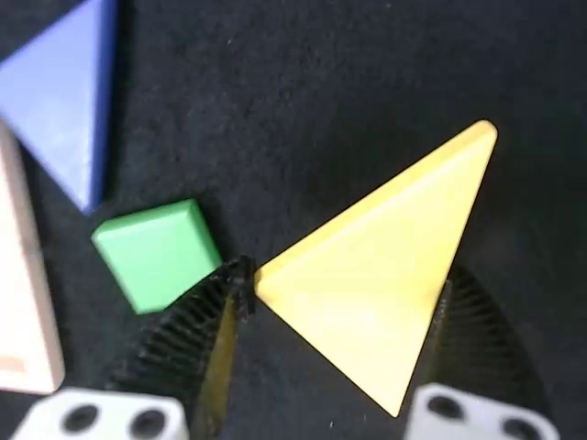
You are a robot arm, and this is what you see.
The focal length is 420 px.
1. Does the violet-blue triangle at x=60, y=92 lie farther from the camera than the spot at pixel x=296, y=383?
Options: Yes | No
No
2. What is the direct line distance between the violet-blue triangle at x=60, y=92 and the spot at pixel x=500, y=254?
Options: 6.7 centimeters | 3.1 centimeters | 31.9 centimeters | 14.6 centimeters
14.6 centimeters
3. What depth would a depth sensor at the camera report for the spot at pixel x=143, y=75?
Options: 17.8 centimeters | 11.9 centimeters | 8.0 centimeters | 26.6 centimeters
11.9 centimeters
